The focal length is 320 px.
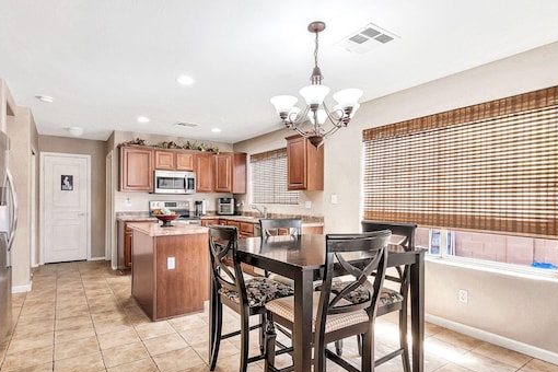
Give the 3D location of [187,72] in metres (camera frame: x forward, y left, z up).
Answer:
(3.05, 0.89, 1.09)

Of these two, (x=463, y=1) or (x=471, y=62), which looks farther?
(x=471, y=62)

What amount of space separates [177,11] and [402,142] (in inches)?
105

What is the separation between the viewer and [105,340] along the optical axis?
2.60 m

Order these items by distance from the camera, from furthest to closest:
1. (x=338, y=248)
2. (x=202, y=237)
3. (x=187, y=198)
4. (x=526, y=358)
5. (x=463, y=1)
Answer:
(x=187, y=198) > (x=202, y=237) > (x=526, y=358) > (x=463, y=1) > (x=338, y=248)

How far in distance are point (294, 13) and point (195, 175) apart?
4.36 meters

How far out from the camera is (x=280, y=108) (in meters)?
2.40

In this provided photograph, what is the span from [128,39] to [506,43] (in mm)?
2895

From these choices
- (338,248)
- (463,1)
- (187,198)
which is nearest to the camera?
(338,248)

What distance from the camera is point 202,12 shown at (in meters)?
2.07

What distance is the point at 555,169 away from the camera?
2.64 metres

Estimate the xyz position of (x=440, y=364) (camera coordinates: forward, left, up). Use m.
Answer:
(2.45, -1.21, -1.36)

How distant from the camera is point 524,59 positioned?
2798mm

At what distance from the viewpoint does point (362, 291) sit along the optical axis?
2.06 meters

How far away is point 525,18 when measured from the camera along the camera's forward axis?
229 cm

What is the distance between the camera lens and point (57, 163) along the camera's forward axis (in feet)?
18.7

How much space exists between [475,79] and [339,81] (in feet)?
3.92

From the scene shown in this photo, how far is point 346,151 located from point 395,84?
3.47 feet

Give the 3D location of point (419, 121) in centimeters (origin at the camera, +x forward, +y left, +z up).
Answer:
(349, -146, 66)

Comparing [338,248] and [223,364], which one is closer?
[338,248]

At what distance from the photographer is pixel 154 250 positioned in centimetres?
308

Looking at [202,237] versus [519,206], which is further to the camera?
[202,237]

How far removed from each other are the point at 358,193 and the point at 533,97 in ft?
6.13
